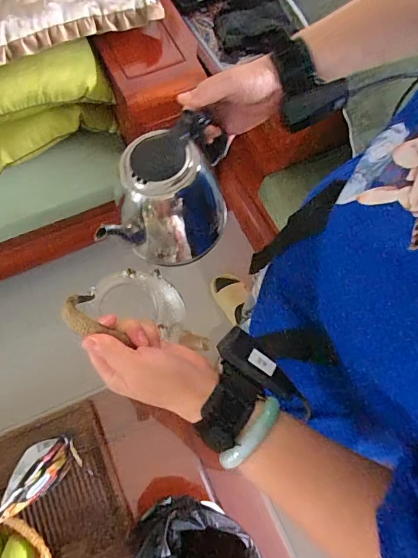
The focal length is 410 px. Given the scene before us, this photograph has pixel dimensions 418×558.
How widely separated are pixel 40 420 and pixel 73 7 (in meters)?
0.81

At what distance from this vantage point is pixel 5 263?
3.526ft

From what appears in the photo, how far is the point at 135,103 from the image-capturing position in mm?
839

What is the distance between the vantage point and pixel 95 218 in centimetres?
111.6

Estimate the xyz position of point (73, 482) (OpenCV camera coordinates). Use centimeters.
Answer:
(-23.9, 34.3, 69.7)

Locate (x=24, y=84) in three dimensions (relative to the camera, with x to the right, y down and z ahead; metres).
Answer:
(-0.384, -0.404, 0.766)

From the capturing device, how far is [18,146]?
88.6 centimetres

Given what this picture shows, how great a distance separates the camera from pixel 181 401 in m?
0.35

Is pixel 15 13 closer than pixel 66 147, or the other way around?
pixel 15 13

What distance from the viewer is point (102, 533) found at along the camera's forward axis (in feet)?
2.27

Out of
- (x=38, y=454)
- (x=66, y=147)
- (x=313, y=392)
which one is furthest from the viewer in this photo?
(x=66, y=147)

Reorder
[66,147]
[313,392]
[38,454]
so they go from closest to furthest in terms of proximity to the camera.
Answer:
[313,392], [38,454], [66,147]

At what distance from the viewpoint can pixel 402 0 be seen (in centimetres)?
41.4

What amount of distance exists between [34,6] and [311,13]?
1.835 ft

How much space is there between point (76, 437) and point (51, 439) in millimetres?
44

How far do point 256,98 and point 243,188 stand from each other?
2.456 feet

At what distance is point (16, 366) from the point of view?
176.0 cm

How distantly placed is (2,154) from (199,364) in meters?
0.79

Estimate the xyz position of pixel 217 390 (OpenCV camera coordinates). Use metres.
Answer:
(0.002, 0.091, 0.357)

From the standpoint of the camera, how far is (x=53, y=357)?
1.84 m

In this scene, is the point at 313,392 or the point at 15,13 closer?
the point at 313,392

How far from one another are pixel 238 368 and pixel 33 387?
172.9 cm
